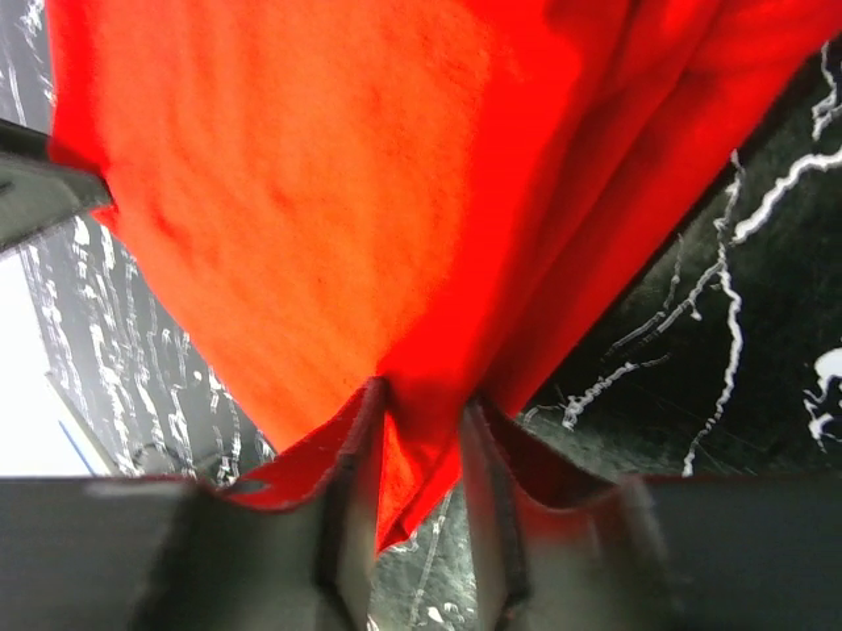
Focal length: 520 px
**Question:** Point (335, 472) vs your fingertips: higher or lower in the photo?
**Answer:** lower

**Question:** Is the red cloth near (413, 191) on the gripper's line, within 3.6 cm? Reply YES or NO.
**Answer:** NO

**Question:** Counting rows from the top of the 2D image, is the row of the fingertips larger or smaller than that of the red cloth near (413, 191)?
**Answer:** larger

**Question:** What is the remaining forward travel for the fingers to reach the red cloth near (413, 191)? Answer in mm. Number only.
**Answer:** 21

